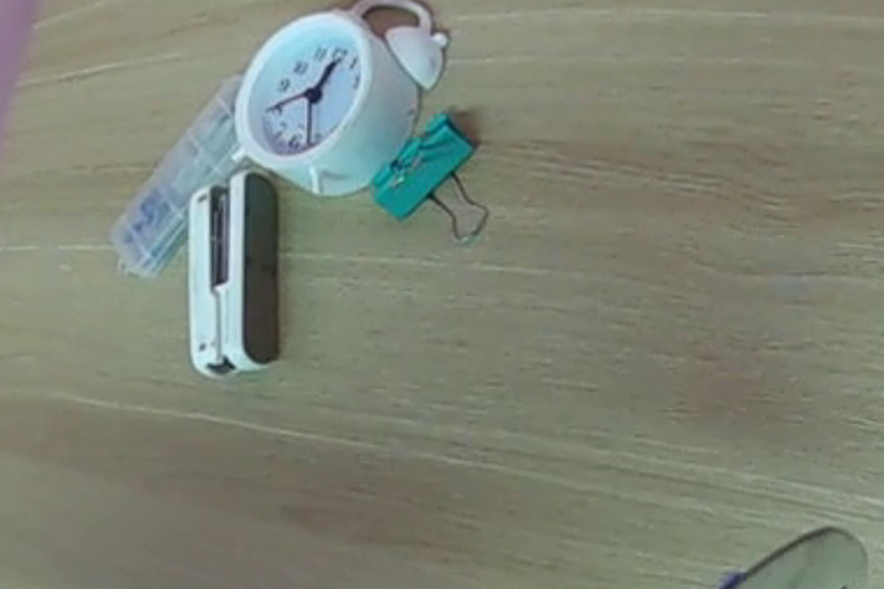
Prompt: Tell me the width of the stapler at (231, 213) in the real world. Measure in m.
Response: roughly 0.047 meters

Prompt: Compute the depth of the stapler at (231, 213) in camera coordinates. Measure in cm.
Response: Depth: 49.4 centimeters.

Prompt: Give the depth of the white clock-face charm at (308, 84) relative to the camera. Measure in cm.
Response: Depth: 47.0 centimeters.

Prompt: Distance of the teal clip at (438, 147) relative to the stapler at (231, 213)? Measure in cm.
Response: Around 11.7 centimeters, point to point.

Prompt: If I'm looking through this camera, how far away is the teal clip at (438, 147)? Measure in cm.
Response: Estimated at 44.2 centimeters.

